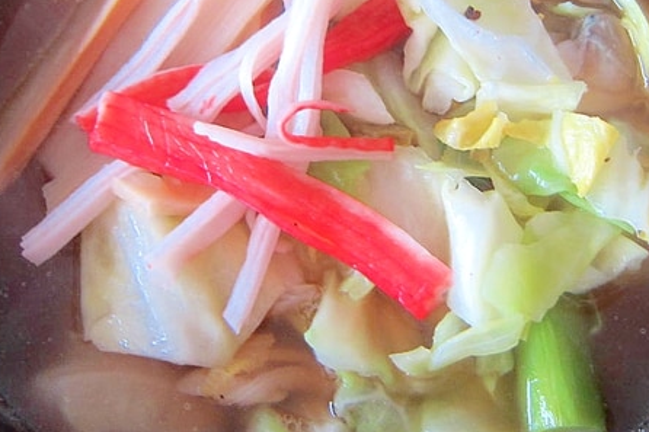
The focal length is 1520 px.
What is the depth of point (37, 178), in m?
0.306
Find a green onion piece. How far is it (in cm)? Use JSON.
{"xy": [560, 381], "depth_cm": 28.3}
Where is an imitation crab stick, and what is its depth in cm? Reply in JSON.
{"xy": [275, 198], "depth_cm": 28.7}
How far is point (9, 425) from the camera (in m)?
0.289
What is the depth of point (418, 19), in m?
0.308
